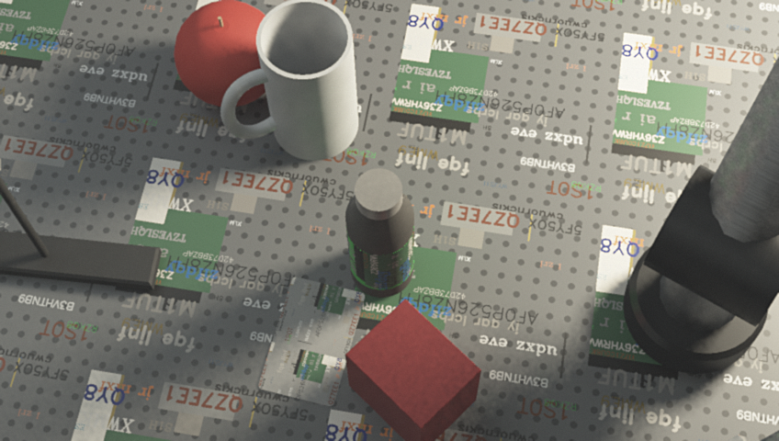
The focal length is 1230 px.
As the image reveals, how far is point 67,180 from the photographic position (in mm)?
919

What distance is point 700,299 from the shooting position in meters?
0.783

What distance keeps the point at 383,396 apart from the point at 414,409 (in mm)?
25

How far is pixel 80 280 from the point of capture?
0.878 m

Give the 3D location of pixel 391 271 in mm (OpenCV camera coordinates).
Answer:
(2, 35, 836)

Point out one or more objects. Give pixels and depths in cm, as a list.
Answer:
- card (311,342): 86.1 cm
- bottle (380,234): 78.9 cm

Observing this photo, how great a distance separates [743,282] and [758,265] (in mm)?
13

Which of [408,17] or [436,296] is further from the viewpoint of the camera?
[408,17]

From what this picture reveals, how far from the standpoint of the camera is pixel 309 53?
2.968ft

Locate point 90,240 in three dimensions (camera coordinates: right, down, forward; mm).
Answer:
(-215, 14, 887)

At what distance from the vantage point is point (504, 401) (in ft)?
2.764

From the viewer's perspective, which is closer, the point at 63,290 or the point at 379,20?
the point at 63,290

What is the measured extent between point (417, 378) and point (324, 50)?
10.25 inches

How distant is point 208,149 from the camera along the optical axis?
0.929 metres

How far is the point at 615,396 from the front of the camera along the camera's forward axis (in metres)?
0.843

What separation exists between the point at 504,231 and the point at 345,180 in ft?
0.405

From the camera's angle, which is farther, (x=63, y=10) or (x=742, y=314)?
(x=63, y=10)

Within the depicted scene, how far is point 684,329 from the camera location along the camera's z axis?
0.826 metres
